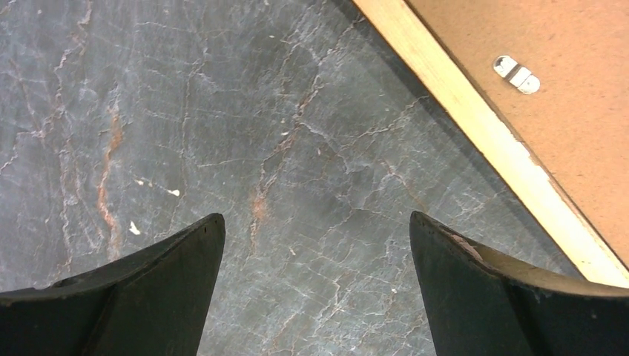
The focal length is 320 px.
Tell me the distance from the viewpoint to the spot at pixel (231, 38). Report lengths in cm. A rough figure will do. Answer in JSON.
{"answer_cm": 17}
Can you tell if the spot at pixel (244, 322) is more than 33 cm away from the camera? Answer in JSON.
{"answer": false}
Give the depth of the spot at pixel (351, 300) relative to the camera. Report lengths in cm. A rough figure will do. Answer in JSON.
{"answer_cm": 22}
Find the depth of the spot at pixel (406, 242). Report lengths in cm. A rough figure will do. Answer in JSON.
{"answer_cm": 20}
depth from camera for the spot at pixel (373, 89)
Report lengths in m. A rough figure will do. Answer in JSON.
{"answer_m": 0.17}
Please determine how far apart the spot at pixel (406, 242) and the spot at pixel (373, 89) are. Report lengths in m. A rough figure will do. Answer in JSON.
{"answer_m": 0.09}
